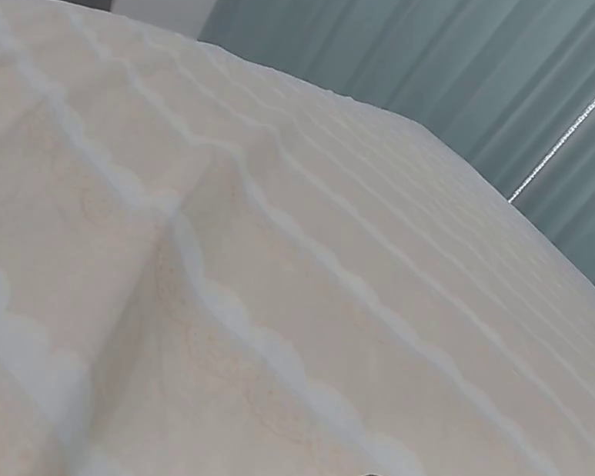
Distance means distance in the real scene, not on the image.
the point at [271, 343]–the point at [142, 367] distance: 5.0 centimeters.
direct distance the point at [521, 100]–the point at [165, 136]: 129.5 centimeters.
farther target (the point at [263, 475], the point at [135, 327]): The point at [135, 327].
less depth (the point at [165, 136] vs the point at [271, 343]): The point at [271, 343].
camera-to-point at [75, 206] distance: 15.4 centimeters.
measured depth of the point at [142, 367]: 11.3 centimeters.
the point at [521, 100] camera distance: 117.2 centimeters.
